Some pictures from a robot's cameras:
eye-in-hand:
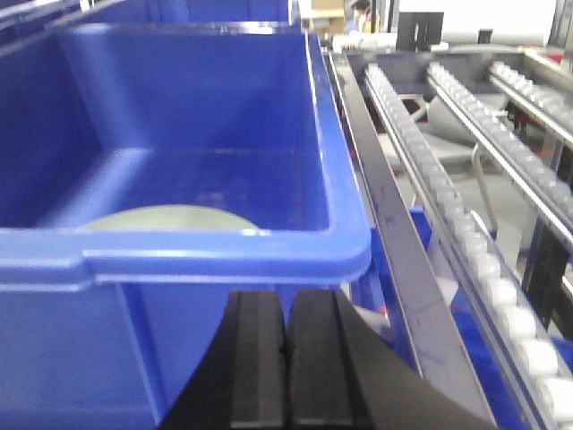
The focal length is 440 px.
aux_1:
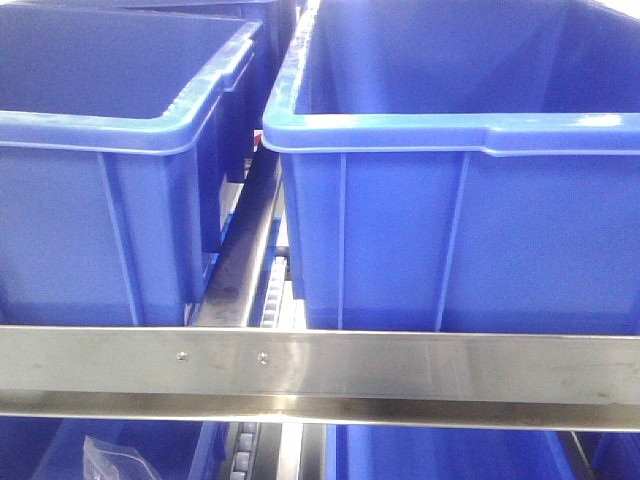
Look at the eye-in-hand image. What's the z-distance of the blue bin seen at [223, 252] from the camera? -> 18.0 centimeters.
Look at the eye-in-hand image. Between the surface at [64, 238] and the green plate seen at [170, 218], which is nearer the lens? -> The surface at [64, 238].
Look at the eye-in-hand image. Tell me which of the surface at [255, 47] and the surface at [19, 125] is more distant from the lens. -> The surface at [255, 47].
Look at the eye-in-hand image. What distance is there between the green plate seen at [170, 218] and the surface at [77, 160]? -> 24.1 centimeters.
